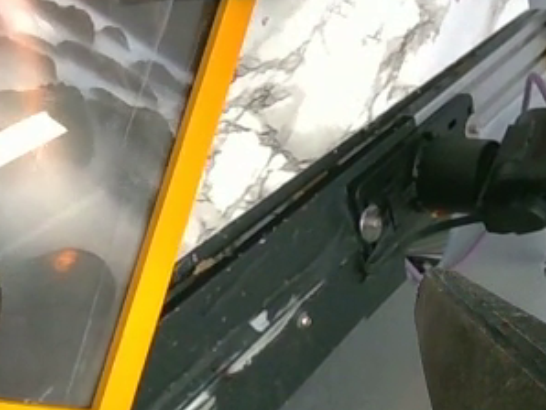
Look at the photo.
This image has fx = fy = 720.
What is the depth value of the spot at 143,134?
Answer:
37.2 cm
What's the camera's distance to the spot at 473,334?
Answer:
11.5 cm
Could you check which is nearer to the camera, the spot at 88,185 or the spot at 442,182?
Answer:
the spot at 88,185
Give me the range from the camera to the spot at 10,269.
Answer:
32.5 cm
